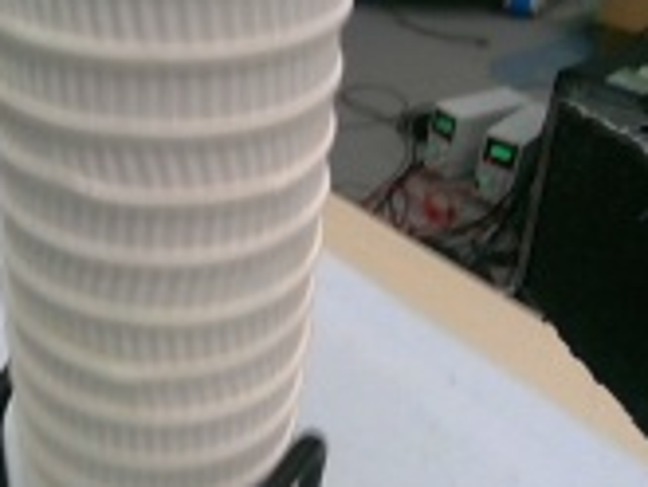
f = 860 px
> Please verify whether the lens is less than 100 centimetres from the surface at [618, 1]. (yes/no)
No.
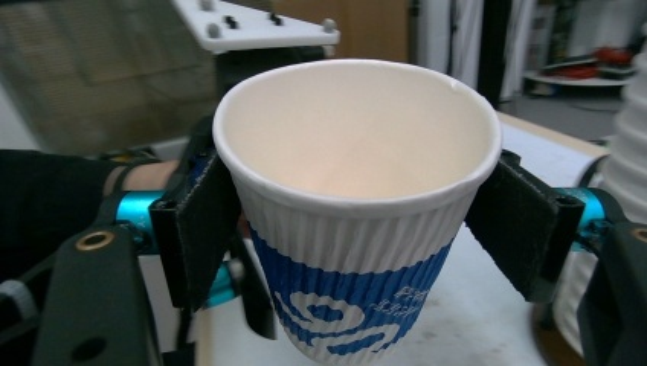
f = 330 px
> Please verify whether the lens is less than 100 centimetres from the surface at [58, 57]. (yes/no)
No.
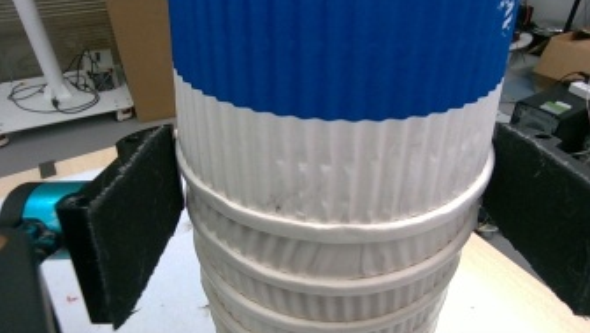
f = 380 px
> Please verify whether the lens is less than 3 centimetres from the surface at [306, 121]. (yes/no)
No.
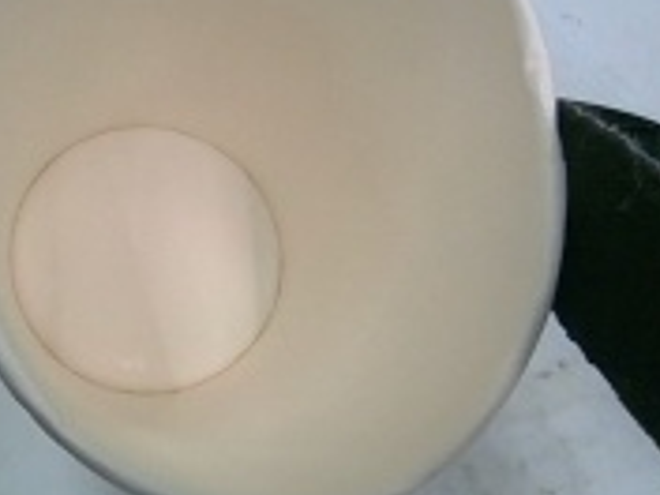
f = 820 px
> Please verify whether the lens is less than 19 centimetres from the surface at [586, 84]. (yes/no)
No.
